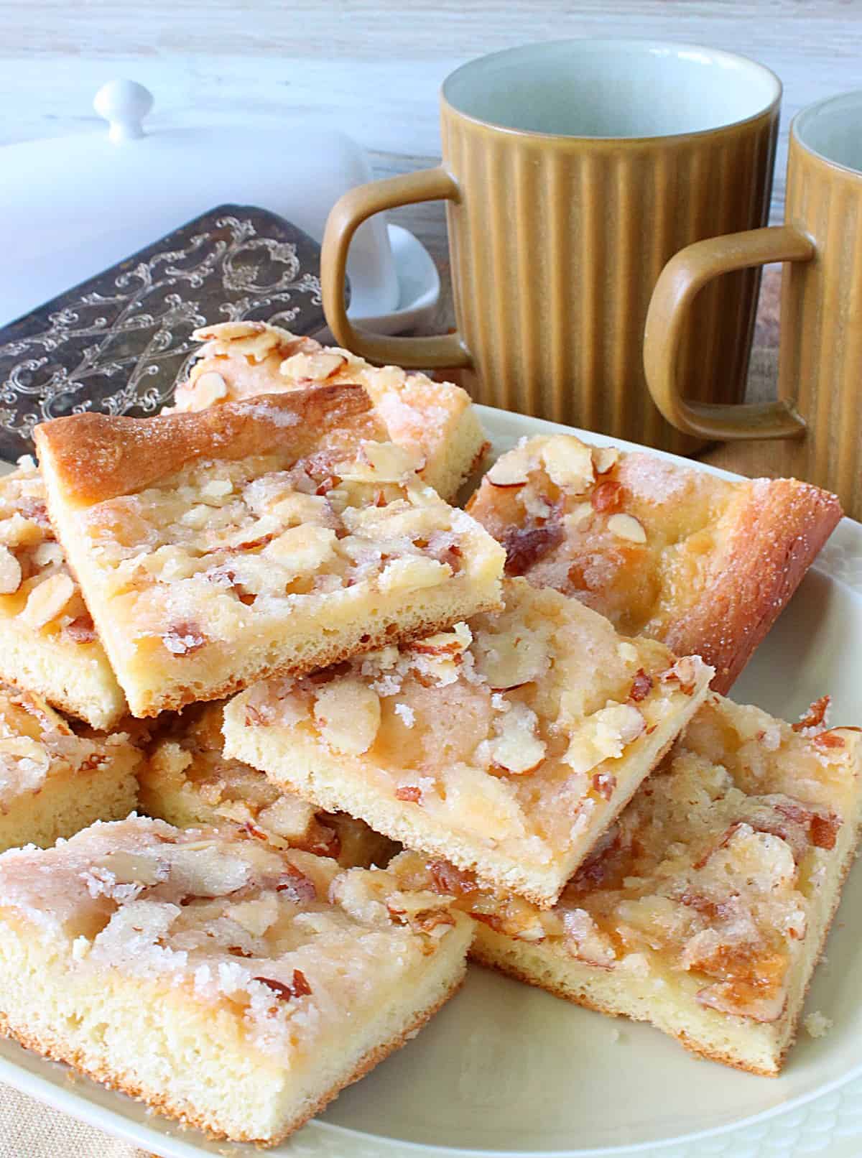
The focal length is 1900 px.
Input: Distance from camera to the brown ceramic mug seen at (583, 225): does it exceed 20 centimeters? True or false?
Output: True
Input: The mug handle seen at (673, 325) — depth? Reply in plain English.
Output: Somewhere near 41.9 centimeters.
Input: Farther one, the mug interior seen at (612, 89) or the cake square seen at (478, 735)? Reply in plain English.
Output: The mug interior is the farther one.
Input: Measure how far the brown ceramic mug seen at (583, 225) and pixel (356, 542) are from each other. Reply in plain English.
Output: Around 11.8 centimeters, point to point.
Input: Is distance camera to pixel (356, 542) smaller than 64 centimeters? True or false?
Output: True
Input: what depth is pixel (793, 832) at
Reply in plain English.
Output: I'd estimate 35.8 centimeters.
